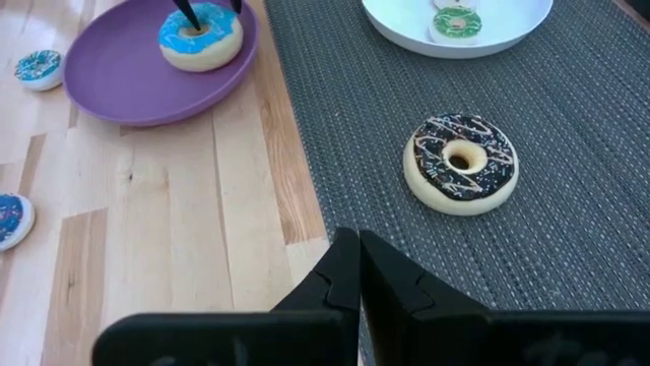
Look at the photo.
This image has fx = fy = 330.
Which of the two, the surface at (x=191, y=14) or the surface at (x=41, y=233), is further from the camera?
the surface at (x=191, y=14)
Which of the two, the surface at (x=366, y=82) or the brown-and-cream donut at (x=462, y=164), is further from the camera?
the surface at (x=366, y=82)
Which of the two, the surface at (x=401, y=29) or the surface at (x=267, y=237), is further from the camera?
the surface at (x=401, y=29)
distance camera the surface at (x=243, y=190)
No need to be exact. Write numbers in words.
two hundred seventy-two millimetres
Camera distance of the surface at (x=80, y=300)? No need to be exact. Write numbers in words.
two hundred thirty-eight millimetres
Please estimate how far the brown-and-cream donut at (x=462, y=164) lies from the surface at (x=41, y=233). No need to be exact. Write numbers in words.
three hundred forty-one millimetres
